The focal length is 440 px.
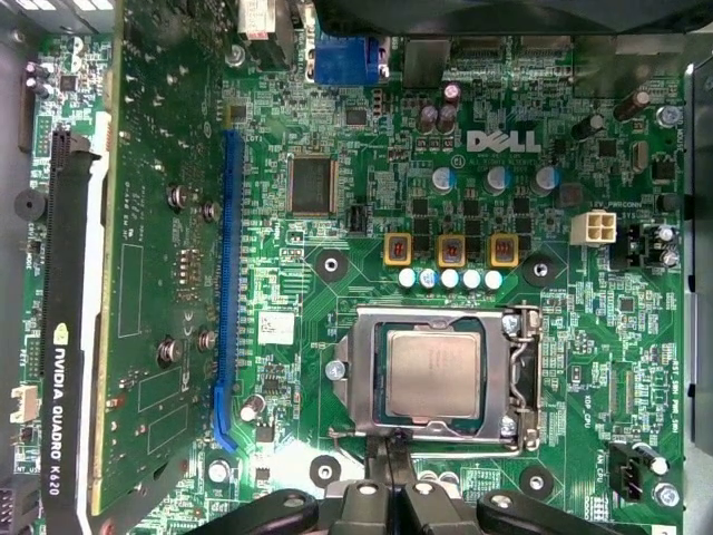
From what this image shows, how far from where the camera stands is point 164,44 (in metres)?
0.11

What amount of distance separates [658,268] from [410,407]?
0.10 m

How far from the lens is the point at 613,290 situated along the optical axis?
0.15 meters

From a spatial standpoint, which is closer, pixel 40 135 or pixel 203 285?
pixel 203 285

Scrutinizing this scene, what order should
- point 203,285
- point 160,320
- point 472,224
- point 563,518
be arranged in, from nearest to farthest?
point 563,518, point 160,320, point 203,285, point 472,224

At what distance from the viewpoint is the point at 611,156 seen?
6.16 inches

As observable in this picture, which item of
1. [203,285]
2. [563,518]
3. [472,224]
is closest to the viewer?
[563,518]

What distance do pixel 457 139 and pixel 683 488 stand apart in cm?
15.2

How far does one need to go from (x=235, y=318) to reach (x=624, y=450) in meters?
0.14

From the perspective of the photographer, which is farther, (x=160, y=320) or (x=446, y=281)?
(x=446, y=281)

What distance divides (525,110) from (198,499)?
0.611 feet

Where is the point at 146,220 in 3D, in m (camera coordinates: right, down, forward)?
(-0.050, -0.013, 0.105)

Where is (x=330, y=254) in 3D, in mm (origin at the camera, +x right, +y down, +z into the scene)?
(-9, -7, 162)

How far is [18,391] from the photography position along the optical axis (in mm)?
161

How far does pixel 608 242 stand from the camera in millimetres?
145

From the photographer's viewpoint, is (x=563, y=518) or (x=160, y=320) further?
(x=160, y=320)

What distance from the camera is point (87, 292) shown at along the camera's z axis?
3.69 inches

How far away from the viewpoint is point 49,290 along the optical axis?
9.5 cm

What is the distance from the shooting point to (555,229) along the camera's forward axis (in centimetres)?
15.7

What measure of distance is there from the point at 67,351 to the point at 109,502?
0.03 m

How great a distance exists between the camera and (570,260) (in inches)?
6.17

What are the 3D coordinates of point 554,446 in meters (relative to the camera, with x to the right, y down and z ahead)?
(0.070, 0.061, 0.155)

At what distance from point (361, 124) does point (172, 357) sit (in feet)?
0.34
